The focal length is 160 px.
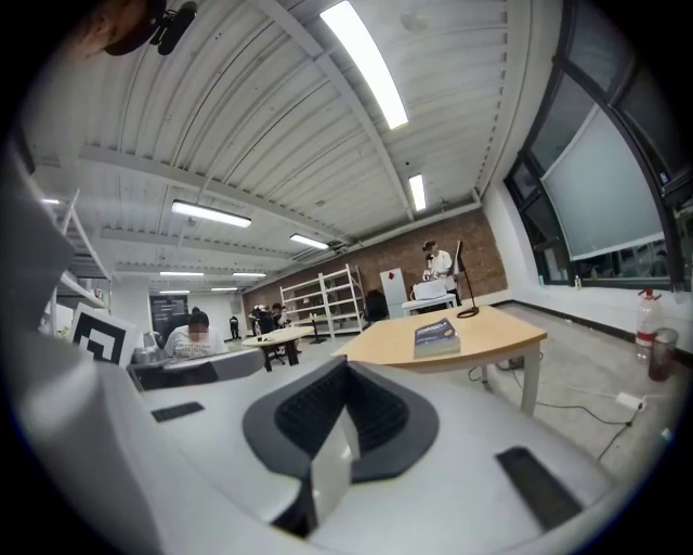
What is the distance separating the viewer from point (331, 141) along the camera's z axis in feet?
5.328

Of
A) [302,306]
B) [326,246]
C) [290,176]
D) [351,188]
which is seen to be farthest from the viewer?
[302,306]

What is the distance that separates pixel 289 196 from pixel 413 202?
9.049 feet

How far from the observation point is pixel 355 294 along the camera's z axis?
4995mm

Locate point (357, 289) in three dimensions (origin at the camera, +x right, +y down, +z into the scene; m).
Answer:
(0.416, 0.407, 4.992)

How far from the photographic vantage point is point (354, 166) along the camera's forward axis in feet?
6.964

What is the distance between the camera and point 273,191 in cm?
226.9

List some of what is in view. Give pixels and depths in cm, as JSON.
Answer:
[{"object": "book", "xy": [435, 337], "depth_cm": 59.6}]

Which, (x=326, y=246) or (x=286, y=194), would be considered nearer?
(x=286, y=194)

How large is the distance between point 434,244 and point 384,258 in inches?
85.42

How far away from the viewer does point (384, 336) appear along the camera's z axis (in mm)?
1038

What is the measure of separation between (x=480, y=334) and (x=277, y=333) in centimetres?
240.6

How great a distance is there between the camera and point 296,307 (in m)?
5.648

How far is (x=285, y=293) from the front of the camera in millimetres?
5948

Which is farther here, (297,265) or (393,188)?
(297,265)

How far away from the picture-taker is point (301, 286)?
218.97 inches

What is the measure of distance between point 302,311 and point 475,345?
5.390 m

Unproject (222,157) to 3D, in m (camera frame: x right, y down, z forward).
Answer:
(-1.265, -1.237, 1.229)
